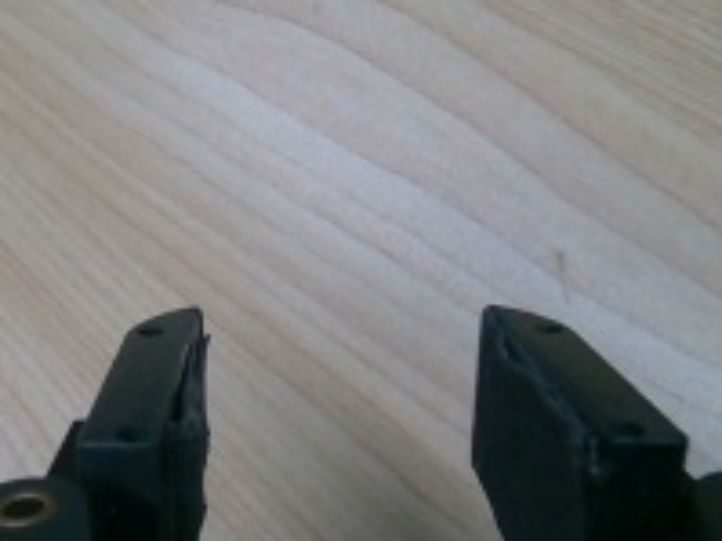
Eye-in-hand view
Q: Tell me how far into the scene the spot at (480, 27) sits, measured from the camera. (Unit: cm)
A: 16.8 centimeters
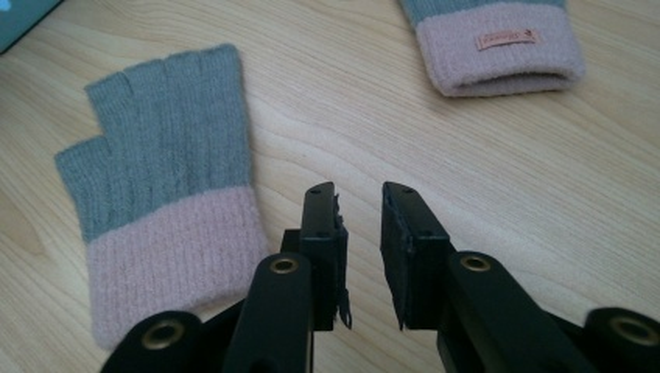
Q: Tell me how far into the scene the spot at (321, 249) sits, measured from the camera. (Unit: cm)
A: 7.6 centimeters
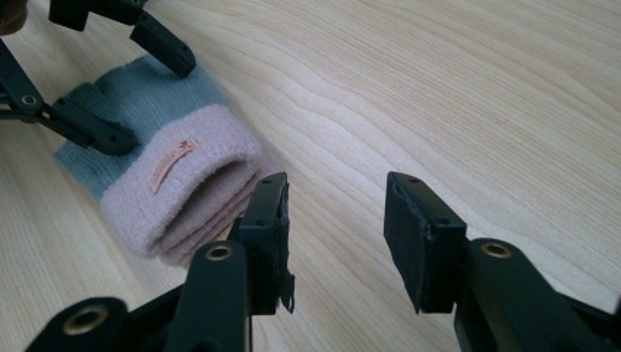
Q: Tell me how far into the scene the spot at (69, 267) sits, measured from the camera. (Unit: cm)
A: 18.1 centimeters
